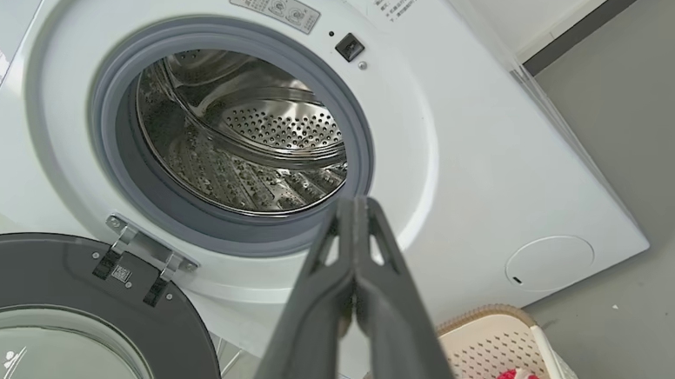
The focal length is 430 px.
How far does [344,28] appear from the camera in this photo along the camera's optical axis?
16.31 inches

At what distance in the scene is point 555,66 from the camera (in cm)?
96.0

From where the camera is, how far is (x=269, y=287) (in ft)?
2.182

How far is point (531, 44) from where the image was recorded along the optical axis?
95.2 centimetres

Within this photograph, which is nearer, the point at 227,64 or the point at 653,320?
the point at 653,320

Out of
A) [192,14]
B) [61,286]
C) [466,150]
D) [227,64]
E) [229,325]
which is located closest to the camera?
[192,14]

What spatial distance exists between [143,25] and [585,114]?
761 mm

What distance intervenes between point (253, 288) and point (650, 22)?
89.0cm

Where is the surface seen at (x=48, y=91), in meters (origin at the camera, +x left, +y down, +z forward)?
(0.327, -0.111, 0.486)

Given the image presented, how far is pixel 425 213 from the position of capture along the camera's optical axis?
52.6cm

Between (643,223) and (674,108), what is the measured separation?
21.7 cm

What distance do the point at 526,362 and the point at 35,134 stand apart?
680mm

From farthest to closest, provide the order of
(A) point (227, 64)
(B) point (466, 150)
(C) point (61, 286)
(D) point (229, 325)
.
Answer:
(A) point (227, 64) > (D) point (229, 325) > (C) point (61, 286) > (B) point (466, 150)

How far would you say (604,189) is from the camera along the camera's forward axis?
0.486 m

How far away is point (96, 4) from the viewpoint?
0.418 m

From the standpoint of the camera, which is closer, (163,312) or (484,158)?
(484,158)

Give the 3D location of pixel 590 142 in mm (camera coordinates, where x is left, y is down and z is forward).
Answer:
(-450, -83, 752)

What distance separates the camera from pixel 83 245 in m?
0.561

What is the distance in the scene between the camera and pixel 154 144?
60.4 cm

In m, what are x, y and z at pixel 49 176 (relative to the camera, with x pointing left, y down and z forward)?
(0.364, -0.016, 0.545)

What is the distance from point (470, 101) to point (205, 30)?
273mm

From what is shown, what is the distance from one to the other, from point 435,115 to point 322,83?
122mm

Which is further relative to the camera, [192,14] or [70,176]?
[70,176]
